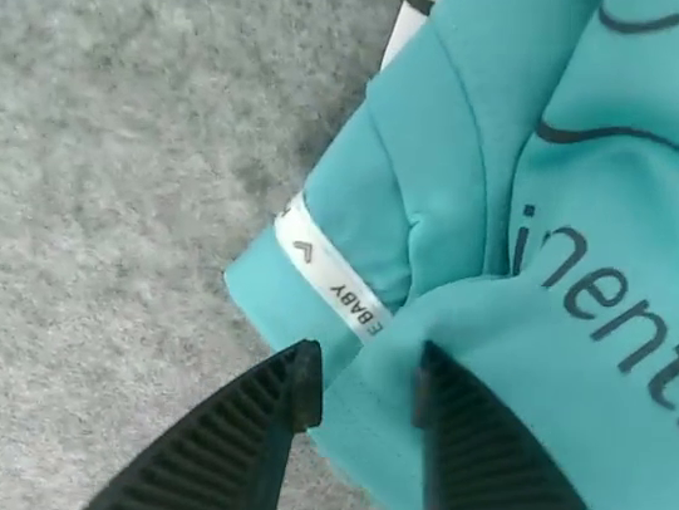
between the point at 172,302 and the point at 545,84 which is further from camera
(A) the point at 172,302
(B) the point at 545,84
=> A
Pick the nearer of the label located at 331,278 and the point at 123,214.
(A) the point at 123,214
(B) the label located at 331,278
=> B
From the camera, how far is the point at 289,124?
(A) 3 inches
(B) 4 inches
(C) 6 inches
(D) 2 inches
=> C
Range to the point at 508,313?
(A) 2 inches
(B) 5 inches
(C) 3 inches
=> B
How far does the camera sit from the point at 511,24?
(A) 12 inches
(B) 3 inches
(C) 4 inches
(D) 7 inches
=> C
